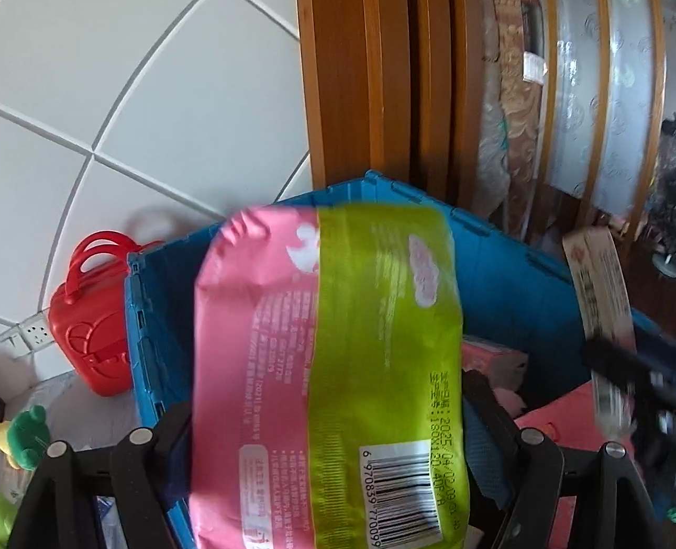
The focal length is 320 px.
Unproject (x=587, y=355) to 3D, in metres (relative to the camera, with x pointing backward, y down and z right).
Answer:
(-0.114, 0.037, 0.116)

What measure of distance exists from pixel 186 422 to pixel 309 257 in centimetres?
6.2

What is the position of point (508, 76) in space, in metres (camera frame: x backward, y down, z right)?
(-0.709, -0.578, 0.493)

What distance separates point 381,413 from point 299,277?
0.150ft

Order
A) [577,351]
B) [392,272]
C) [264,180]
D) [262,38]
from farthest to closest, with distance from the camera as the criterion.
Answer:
[264,180], [262,38], [577,351], [392,272]

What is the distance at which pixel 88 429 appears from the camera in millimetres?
419

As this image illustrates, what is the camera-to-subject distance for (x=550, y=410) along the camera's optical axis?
17.7cm

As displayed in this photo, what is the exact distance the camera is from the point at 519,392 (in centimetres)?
33.3

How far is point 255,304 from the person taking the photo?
0.296 ft

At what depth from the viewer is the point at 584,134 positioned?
2.589 ft

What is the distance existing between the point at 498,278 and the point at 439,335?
29.3cm

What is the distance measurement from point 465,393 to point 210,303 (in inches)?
3.28

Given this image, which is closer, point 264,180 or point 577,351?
point 577,351

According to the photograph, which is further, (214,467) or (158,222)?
(158,222)

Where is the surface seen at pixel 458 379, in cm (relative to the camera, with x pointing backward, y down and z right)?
(-9.2, 3.3, 3.8)

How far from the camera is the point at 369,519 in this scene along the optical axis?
6.8 cm

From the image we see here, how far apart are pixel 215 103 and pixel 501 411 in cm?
62.0

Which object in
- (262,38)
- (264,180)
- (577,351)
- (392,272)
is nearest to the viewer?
(392,272)

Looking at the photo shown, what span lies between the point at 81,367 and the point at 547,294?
2.277 ft

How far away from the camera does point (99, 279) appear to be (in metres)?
0.424

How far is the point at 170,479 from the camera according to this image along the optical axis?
62 millimetres

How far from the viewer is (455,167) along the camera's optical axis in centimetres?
76.4

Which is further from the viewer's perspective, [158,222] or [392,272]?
[158,222]
